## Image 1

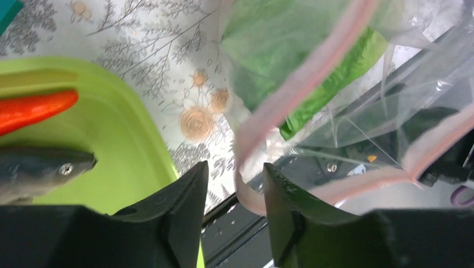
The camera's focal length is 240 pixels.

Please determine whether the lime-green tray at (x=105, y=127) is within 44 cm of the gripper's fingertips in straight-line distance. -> Yes.
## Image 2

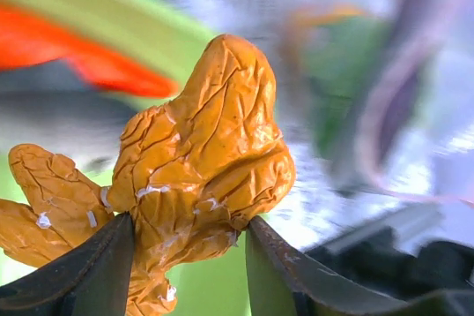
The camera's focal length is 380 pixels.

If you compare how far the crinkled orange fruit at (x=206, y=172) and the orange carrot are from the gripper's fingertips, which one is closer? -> crinkled orange fruit
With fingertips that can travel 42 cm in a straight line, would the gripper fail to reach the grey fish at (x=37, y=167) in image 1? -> No.
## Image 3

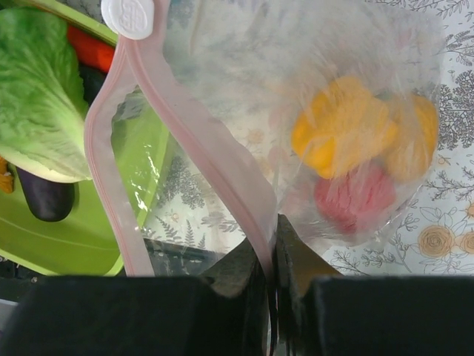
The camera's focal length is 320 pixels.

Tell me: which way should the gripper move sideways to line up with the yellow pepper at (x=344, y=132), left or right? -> right
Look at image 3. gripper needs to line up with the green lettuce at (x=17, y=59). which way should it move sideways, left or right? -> left
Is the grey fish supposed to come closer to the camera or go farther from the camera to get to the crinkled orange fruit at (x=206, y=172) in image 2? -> closer
